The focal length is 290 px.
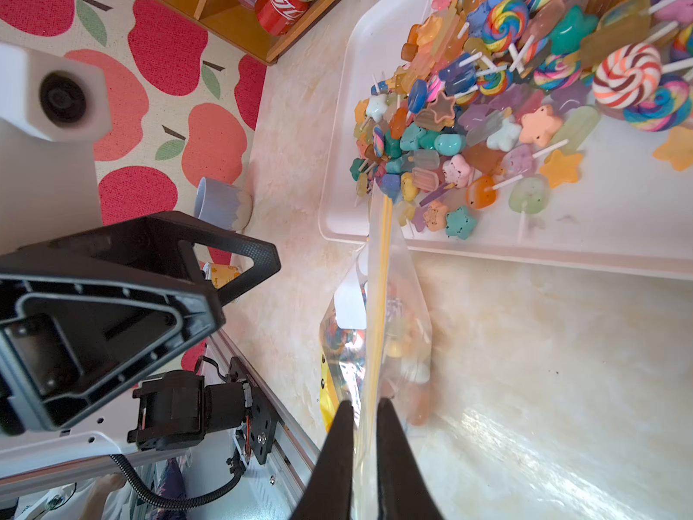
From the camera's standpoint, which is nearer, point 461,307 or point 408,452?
point 408,452

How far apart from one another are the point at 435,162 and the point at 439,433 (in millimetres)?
193

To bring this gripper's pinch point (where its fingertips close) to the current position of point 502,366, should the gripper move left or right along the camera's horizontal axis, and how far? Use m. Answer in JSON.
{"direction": "right", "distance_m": 0.098}

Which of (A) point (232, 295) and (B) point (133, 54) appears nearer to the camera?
(A) point (232, 295)

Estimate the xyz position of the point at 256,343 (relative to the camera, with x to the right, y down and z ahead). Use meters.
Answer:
(-0.151, 0.131, 0.508)

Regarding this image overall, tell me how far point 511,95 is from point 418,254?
0.421 ft

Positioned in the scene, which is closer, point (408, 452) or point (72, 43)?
point (408, 452)

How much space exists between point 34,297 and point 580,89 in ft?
0.876

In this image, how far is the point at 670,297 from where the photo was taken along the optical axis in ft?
0.433

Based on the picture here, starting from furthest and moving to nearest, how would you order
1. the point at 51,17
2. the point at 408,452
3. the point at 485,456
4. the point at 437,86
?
the point at 51,17, the point at 437,86, the point at 485,456, the point at 408,452

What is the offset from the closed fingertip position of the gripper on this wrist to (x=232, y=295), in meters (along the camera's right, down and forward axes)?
(-0.066, -0.031, 0.062)

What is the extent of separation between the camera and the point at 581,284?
160 mm

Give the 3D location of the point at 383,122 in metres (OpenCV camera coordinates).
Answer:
(0.036, -0.122, 0.271)

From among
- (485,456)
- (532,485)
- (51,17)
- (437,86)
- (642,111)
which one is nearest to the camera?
(642,111)

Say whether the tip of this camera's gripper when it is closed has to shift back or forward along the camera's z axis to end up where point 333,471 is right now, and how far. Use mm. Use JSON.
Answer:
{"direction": "back", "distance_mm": 29}

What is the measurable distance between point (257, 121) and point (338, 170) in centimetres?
40.7

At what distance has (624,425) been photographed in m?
0.140

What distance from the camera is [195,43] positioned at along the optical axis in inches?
24.98

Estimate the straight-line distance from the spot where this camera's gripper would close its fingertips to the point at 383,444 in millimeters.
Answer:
23

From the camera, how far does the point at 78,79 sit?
121mm

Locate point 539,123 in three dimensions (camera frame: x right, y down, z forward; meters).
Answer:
(0.121, -0.080, 0.173)

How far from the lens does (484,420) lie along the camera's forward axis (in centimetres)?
19.4

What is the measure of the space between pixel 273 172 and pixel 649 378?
550 mm

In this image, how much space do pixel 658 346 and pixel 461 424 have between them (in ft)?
0.399

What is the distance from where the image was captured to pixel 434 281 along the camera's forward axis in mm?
239

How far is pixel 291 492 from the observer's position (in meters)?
0.361

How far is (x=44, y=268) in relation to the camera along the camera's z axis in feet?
0.309
